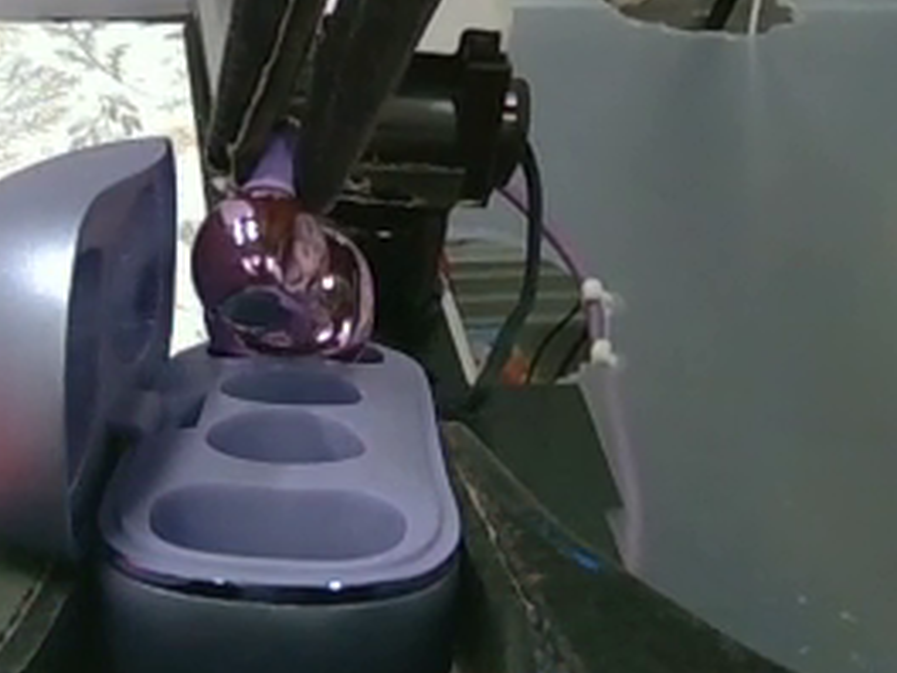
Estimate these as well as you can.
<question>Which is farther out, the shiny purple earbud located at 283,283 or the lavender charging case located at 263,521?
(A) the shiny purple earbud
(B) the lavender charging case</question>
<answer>A</answer>
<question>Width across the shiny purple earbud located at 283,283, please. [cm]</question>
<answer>1.6 cm</answer>
